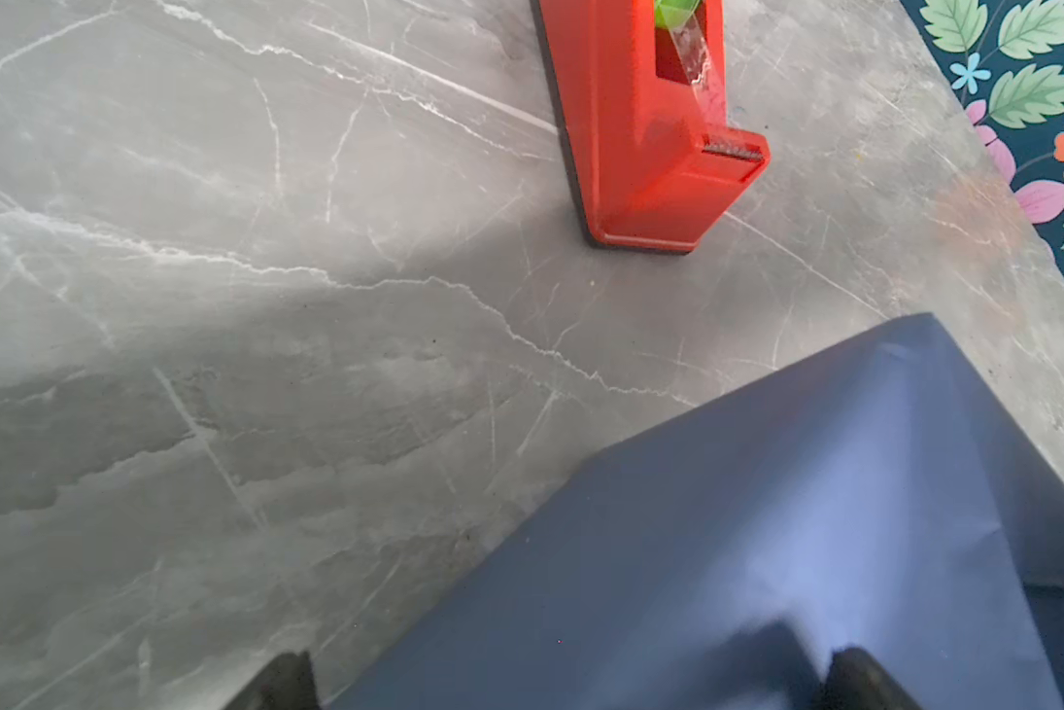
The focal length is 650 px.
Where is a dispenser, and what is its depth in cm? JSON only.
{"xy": [637, 59], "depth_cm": 26.3}
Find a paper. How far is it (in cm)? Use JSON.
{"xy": [737, 535], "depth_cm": 10.3}
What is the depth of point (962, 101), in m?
0.631
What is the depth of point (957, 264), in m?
0.462
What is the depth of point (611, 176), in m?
0.272
